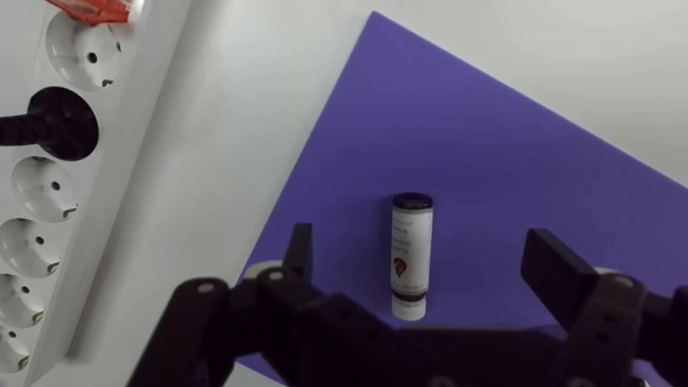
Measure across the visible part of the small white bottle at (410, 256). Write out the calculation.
Actual span ≈ 2.4 cm
Opposite edges: (391, 256), (430, 257)
Span in pixels = sqrt((430 - 391)^2 + (257 - 256)^2) = 39 px
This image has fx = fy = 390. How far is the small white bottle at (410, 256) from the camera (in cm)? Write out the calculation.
Distance = focal length * actual span / span in pixels = 390 * 2.4 / 39 = 24.0 cm
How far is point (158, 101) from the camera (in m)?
0.25
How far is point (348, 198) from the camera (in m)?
0.25
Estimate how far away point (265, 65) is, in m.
0.24
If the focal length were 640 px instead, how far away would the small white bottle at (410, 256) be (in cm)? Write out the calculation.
Distance = focal length * actual span / span in pixels = 640 * 2.4 / 39 = 39.4 cm
